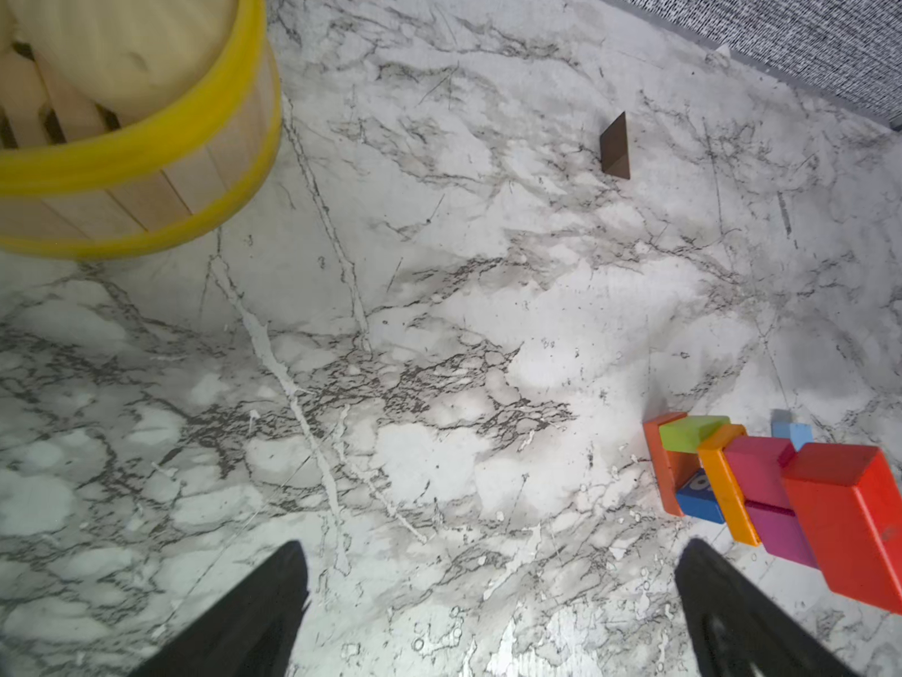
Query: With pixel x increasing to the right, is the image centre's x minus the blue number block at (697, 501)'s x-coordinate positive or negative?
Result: Negative
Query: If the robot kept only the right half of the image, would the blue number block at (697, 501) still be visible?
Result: Yes
